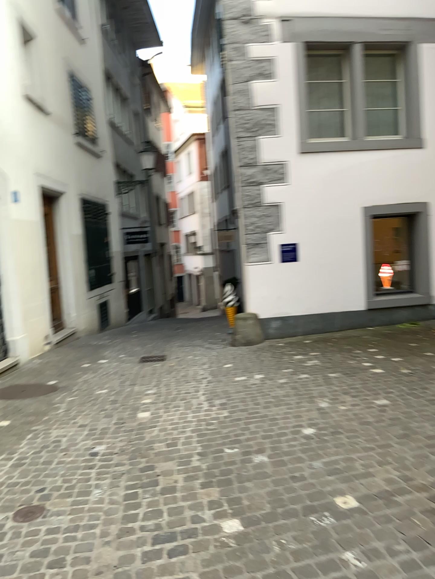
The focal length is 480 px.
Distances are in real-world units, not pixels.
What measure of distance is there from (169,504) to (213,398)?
1.85 meters

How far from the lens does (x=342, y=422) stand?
11.3 ft

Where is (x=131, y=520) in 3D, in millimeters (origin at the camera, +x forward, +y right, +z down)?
(2457, -432, 1204)

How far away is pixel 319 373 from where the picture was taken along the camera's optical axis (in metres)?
4.85

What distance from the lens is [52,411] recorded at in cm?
439

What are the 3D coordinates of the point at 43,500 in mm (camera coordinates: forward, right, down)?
(2740, -981, 1228)

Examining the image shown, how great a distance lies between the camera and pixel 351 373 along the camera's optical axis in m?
4.70

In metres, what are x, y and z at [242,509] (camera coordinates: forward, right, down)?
(2.45, 0.13, 1.14)

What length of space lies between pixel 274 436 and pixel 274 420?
1.04 feet

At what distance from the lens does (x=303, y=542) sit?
6.97 feet

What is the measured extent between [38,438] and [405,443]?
2.65 meters

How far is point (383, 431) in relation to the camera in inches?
126

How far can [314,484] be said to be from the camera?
2607 mm

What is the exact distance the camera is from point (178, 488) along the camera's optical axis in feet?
9.00

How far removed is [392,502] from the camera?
2361 millimetres
